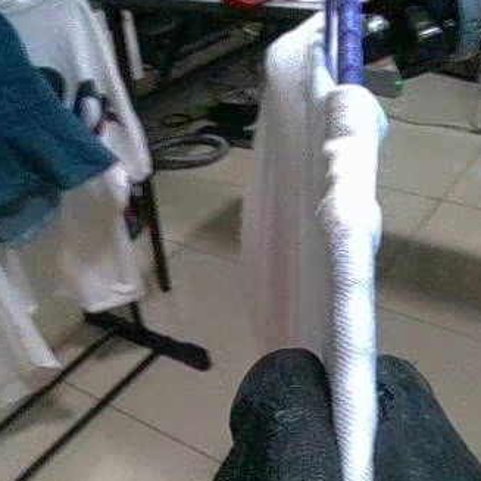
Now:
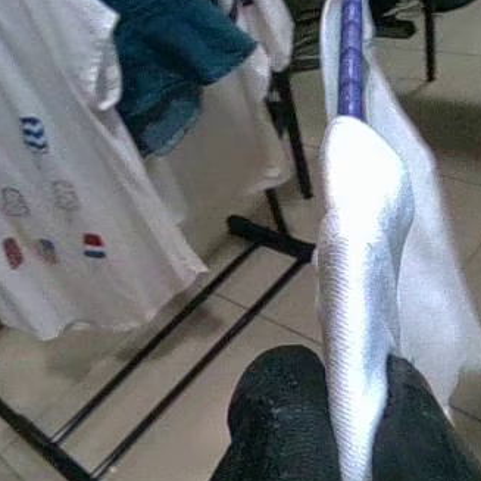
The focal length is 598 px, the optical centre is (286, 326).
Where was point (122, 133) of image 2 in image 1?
out of view
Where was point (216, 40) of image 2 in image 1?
[78, 150]
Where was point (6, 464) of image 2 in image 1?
out of view
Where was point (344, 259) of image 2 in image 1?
moved
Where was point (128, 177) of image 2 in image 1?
out of view
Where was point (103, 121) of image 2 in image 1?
out of view
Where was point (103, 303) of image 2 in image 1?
out of view
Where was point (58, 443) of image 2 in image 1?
out of view
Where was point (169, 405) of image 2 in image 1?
out of view
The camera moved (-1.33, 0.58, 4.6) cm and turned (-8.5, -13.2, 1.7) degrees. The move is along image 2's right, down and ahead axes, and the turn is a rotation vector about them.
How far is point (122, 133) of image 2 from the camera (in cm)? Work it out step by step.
In image 1: out of view, so can't triangulate
Depth ~ 81.3 cm
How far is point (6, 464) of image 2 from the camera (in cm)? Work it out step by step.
In image 1: out of view, so can't triangulate
Depth ~ 114.6 cm
